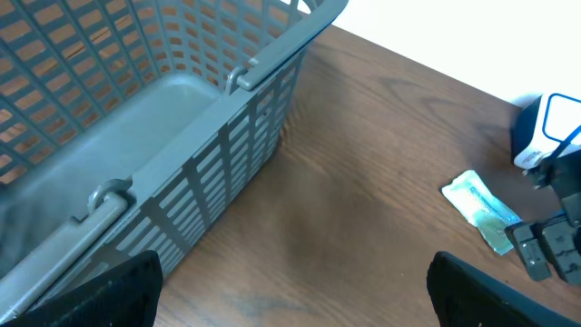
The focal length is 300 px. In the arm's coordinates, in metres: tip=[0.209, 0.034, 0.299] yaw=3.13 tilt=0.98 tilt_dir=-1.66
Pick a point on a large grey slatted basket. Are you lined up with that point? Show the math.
Large grey slatted basket: at (92, 155)
Spot straight below the gripper: (259, 313)
Offset right in the image ≈ -0.254 m
Offset up in the image ≈ 0.196 m
Image right, in the arm's axes = (cos(yaw), sin(yaw)) = (cos(3.13), sin(3.13)) = (-1.000, 0.012)
Image up, in the arm's axes = (-sin(yaw), cos(yaw)) = (-0.012, -1.000)
Move = offset right × image right + offset up × image up = -0.254 × (-1.000, 0.012) + 0.196 × (-0.012, -1.000) = (0.252, -0.199) m
Goal = tip + move = (0.209, 0.034) + (0.252, -0.199) = (0.461, -0.165) m
Length of the move = √(0.252² + (-0.199)²) = 0.321 m
Lined up (within 0.02 m)? 0.321 ≥ 0.02, so no
